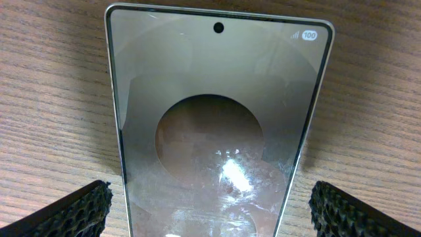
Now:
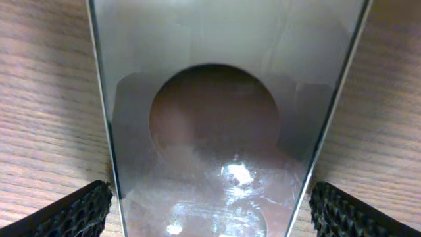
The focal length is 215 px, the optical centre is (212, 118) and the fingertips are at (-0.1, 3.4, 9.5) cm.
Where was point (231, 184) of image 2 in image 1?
[224, 193]
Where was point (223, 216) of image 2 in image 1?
[218, 220]
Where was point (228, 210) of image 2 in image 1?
[222, 215]
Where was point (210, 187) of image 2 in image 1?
[207, 195]
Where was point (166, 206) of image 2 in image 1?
[168, 212]
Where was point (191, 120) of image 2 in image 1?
[191, 138]
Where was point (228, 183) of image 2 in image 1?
[222, 191]
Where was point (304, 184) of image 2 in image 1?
[287, 192]
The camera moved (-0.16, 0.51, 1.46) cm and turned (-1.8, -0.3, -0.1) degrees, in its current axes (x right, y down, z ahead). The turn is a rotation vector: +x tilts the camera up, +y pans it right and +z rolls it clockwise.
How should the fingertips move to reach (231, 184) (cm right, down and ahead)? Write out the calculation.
Match in image 1: (224, 193)
Lens distortion: small
With the camera's turn undone = (224, 193) rotated by (1.8, 0.3, 0.1) degrees = (225, 186)
Parallax in x = 225 - 231 = -6 px, too small to triangulate
Estimated depth ≈ 8.8 cm
Right of the camera = (x - centre x) * depth / focal length = (231 - 212) * 8.8 / 215 = 0.8 cm
Down from the camera = (y - centre y) * depth / focal length = (184 - 118) * 8.8 / 215 = 2.7 cm
Offset = (right, down, depth) - fingertips = (0.8, 2.7, 8.8) - (-0.1, 3.4, 9.5) = (0.9, -0.7, -0.7) cm
Would the fingertips close on that exact spot? yes
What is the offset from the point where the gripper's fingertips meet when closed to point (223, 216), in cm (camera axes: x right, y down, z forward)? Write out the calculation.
Match in image 1: (218, 220)
Lens distortion: small
With the camera's turn undone = (218, 220) rotated by (1.8, 0.3, 0.1) degrees = (219, 212)
Parallax in x = 219 - 223 = -4 px, too small to triangulate
Estimated depth ≈ 9.6 cm
Right of the camera = (x - centre x) * depth / focal length = (223 - 212) * 9.6 / 215 = 0.5 cm
Down from the camera = (y - centre y) * depth / focal length = (216 - 118) * 9.6 / 215 = 4.4 cm
Offset = (right, down, depth) - fingertips = (0.5, 4.4, 9.6) - (-0.1, 3.4, 9.5) = (0.6, 1.0, 0.1) cm
Would the fingertips close on that exact spot? yes
